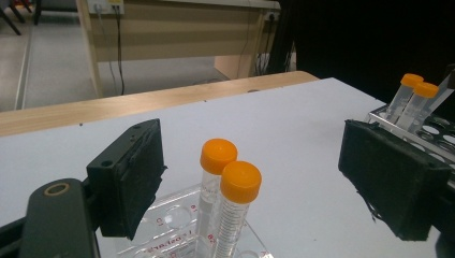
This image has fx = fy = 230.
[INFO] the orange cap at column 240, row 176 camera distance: 11.9 centimeters
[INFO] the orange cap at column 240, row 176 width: 1.9 centimeters
